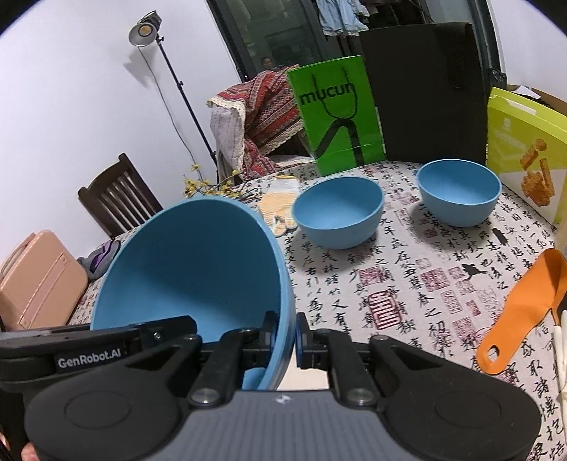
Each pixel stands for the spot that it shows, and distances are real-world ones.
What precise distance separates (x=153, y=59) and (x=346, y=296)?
77.13 inches

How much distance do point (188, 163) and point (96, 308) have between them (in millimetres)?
2044

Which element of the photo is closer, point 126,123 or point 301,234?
point 301,234

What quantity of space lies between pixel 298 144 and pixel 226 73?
0.96 metres

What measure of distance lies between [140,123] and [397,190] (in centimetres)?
161.2

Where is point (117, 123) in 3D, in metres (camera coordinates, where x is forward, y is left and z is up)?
(1.147, 0.957, 0.761)

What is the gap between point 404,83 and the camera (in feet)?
1.44

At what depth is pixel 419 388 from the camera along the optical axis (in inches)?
2.14

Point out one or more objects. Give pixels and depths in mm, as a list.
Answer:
- green paper bag (337, 117): 540 mm
- black bag (425, 92): 423 mm
- table (408, 284): 338 mm

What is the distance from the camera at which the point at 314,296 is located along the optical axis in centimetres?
38.2

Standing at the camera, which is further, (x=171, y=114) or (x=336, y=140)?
(x=171, y=114)

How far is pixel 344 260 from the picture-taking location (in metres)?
0.41

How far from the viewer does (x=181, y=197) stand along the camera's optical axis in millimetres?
1745

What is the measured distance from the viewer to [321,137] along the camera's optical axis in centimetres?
58.1

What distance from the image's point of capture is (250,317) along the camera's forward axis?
180 mm

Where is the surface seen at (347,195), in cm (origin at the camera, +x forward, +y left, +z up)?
(47.0, -11.5, 11.1)

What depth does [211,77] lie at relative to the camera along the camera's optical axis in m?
1.53

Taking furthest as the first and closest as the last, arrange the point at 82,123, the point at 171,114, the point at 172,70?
the point at 171,114 > the point at 172,70 > the point at 82,123
